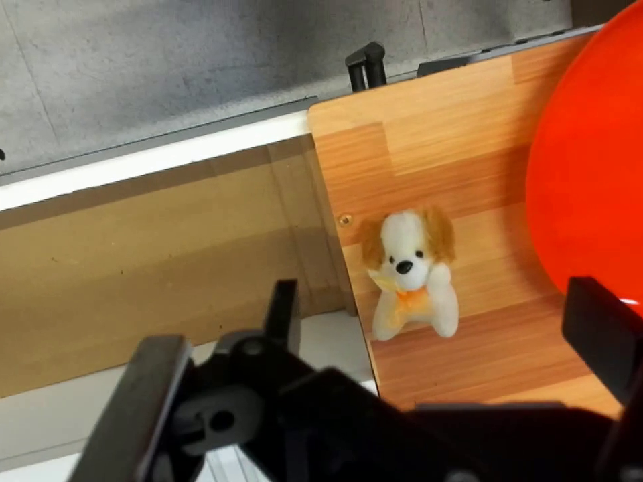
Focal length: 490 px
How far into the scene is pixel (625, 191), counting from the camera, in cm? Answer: 25.7 centimetres
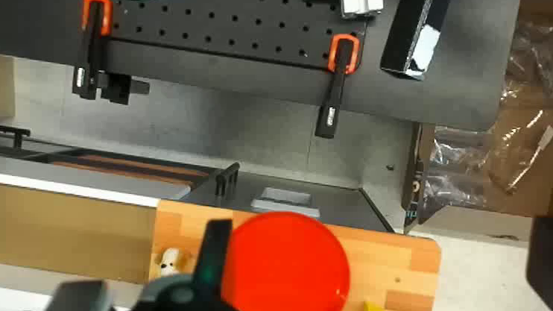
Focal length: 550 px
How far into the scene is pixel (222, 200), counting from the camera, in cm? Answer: 82.1 centimetres
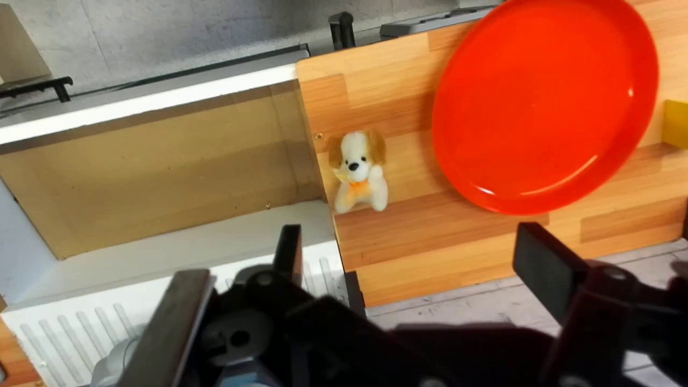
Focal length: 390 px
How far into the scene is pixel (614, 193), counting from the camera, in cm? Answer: 36.7 centimetres
